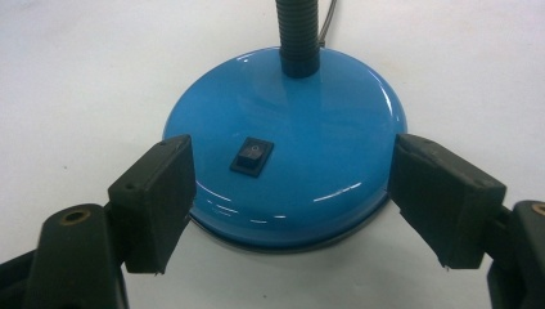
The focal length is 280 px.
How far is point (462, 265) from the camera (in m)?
0.075
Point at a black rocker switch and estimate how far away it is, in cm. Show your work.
Location: (255, 151)
Endpoints: (239, 150), (263, 162)
Apparent span = sqrt((263 - 239)^2 + (162 - 150)^2) = 27 px
Real span: about 1.4 cm
Distance = focal length * real span / apparent span = 280 * 1.4 / 27 = 14.5 cm
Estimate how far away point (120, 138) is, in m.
0.195
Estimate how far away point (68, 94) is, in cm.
23.4
